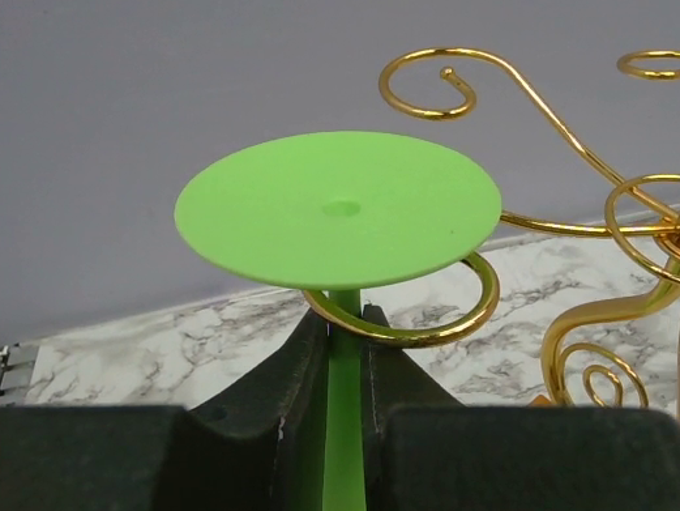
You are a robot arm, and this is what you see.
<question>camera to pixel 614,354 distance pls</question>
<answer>Roughly 47.0 cm.</answer>
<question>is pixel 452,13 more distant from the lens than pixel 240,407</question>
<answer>Yep</answer>
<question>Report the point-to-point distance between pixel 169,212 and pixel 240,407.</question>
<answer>About 44.9 cm apart.</answer>
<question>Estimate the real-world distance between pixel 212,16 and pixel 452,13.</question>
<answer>Around 19.1 cm.</answer>
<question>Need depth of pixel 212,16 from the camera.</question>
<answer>It's roughly 38.2 cm from the lens.</answer>
